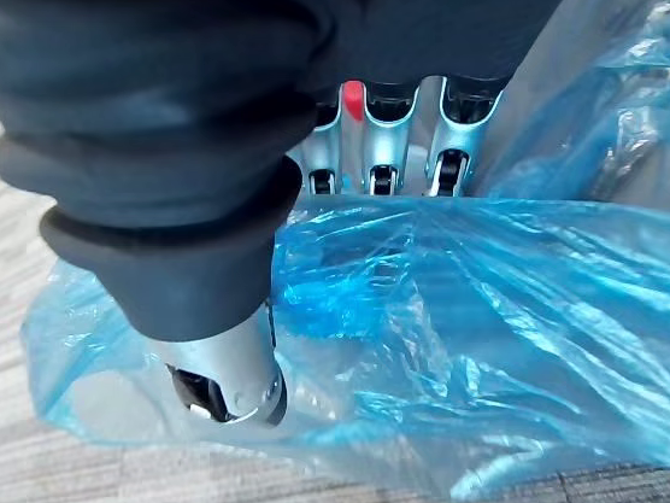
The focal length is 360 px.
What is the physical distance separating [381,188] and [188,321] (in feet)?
0.26

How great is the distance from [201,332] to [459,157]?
3.77 inches

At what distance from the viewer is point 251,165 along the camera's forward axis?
0.06 meters

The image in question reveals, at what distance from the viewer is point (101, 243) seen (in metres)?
0.07

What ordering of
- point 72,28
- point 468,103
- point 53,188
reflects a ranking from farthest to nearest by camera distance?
point 468,103 > point 53,188 > point 72,28

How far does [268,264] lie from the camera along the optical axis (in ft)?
0.30

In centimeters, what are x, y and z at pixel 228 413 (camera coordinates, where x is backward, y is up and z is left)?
(-11.4, -5.2, 3.4)

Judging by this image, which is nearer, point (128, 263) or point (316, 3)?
point (316, 3)

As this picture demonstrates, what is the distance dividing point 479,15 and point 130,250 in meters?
0.07

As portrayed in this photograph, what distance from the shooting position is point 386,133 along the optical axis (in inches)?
4.81

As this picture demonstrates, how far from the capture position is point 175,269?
7.3 centimetres

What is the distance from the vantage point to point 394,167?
13.0cm

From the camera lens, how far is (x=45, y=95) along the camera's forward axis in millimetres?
47

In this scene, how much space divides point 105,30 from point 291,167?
37 millimetres

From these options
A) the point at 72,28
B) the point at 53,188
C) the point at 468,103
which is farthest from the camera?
the point at 468,103

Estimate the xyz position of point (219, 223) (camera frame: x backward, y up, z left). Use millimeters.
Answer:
(-67, 5, 21)

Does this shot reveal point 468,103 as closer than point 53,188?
No

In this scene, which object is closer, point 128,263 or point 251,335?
point 128,263

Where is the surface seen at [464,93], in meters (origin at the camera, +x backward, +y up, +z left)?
(-0.098, 0.042, -0.034)

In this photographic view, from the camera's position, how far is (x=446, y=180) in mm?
127

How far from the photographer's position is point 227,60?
0.05 m

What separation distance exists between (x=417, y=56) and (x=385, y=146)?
0.201 feet

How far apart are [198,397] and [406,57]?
10.6cm
